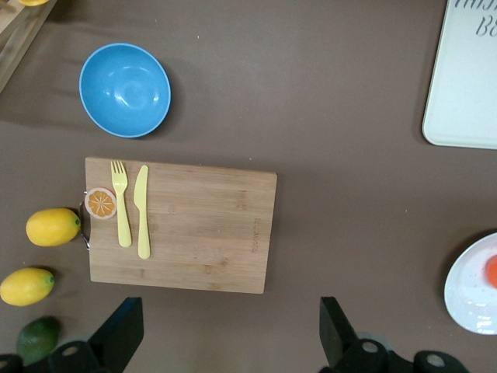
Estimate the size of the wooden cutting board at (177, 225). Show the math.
Real size ≈ 32.1 cm
Opposite edges: (91, 219), (269, 233)
Apparent size = √((269 - 91)² + (233 - 219)²) = 179 px
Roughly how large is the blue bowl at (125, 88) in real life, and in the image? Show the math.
Real size ≈ 13.4 cm
Opposite edges: (125, 43), (125, 137)
Apparent size = 137 - 43 = 94 px
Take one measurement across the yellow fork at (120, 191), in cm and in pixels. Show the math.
Real size ≈ 15.4 cm
Opposite edges: (118, 161), (125, 246)
Apparent size = √((125 - 118)² + (246 - 161)²) = 85 px
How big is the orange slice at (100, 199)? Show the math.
Real size ≈ 5.6 cm
Opposite edges: (100, 187), (100, 218)
Apparent size = 218 - 187 = 31 px
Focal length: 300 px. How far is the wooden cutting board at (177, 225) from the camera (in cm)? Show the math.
Depth = focal length · real size / apparent size = 300 · 32.1 / 179 = 53.8 cm
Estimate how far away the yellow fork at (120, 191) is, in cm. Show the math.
Depth = focal length · real size / apparent size = 300 · 15.4 / 85 = 54.4 cm
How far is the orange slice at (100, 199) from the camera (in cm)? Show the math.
Depth = focal length · real size / apparent size = 300 · 5.6 / 31 = 54.2 cm
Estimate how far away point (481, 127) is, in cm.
52.3
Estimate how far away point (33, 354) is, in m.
0.549
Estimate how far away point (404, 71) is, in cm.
50.0
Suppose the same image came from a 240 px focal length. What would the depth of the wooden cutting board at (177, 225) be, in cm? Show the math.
Depth = focal length · real size / apparent size = 240 · 32.1 / 179 = 43.0 cm
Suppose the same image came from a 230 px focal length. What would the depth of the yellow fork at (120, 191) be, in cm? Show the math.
Depth = focal length · real size / apparent size = 230 · 15.4 / 85 = 41.7 cm
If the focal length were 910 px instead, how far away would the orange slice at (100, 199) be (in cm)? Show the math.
Depth = focal length · real size / apparent size = 910 · 5.6 / 31 = 164.4 cm
